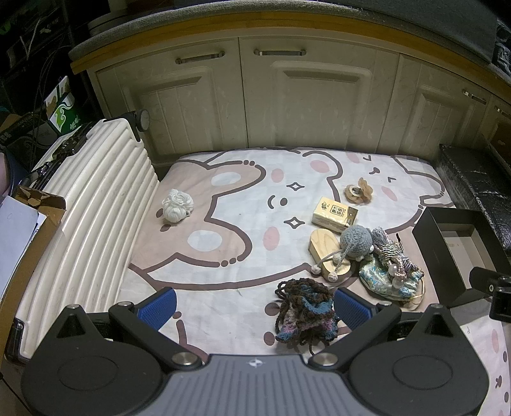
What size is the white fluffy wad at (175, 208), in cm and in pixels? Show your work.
Physical size ≈ 6.3 cm
Endpoints: (167, 220), (186, 193)
Size in the image = √((186 - 167)² + (220 - 193)²) = 33 px
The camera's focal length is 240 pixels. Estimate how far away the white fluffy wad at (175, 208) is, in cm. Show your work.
Depth = focal length × physical size / size in the image = 240 × 6.3 / 33 = 45.8 cm
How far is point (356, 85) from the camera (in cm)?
42.3
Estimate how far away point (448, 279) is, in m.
0.283
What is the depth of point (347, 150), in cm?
57.0
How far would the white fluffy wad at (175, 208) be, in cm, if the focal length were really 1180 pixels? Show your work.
Depth = focal length × physical size / size in the image = 1180 × 6.3 / 33 = 225.3 cm
